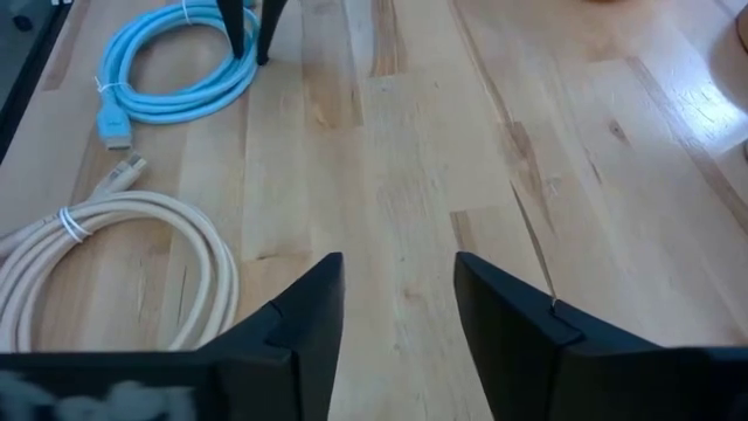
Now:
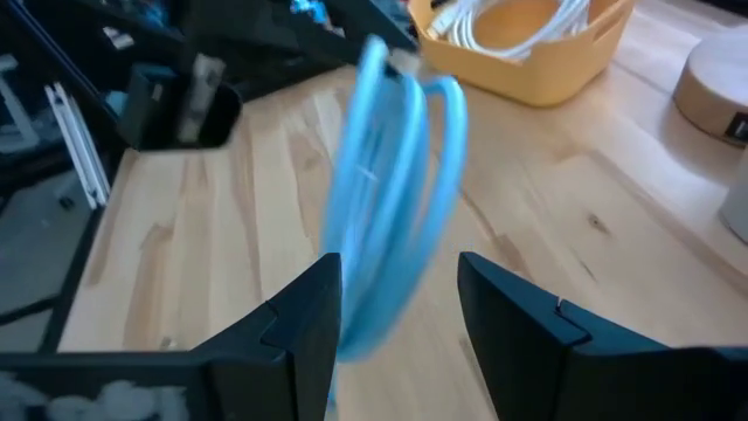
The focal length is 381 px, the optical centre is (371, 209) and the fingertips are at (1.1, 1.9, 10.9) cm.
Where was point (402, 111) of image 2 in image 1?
out of view
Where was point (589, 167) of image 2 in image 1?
[624, 73]
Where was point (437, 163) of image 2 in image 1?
[464, 37]
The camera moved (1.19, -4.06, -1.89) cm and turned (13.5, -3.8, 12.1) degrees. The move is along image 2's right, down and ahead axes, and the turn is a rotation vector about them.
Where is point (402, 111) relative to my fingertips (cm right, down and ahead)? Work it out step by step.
Same point in image 1: out of view, so can't triangulate
Estimated depth ≈ 12.3 cm
Right of the camera = (x − centre x) × depth ÷ focal length = (402 − 371) × 12.3 ÷ 381 = 1.0 cm
Down from the camera = (y − centre y) × depth ÷ focal length = (111 − 209) × 12.3 ÷ 381 = -3.2 cm
From the fingertips = (right, down, depth) − fingertips = (1.0, -3.2, 12.3) − (1.1, 1.9, 10.9) = (-0.1, -5.1, 1.4) cm
Would the fingertips close on that exact spot? no
